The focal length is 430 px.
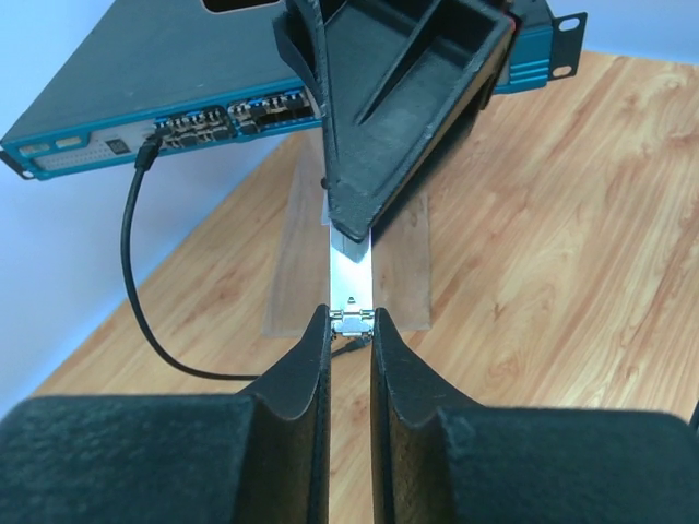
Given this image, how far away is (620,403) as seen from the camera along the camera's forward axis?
0.41 metres

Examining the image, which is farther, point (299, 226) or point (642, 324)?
point (299, 226)

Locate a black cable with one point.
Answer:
[128,271]

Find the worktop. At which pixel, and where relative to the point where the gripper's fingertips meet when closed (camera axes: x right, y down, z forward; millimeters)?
(568, 272), offset (253, -12, 356)

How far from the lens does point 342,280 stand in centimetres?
13.5

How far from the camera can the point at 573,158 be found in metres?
0.60

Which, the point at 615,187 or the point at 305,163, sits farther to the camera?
the point at 305,163

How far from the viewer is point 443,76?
0.14 meters

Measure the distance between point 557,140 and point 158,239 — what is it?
25.24 inches

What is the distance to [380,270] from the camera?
1.849 feet

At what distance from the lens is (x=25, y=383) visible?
0.63 m

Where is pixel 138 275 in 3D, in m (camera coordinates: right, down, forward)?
(-0.358, 0.017, 0.694)

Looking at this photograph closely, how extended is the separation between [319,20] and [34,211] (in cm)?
58.4

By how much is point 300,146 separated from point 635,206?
0.53 m

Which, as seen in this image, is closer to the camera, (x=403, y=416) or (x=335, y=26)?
(x=403, y=416)

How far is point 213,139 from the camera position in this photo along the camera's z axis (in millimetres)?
333

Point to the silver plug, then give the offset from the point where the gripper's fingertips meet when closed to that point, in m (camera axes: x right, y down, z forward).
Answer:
[350,278], offset (-0.001, -0.016, -0.014)

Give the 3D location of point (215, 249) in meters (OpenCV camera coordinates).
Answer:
(-0.228, -0.025, 0.686)

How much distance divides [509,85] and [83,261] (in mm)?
620

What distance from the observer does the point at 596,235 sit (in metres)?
0.52
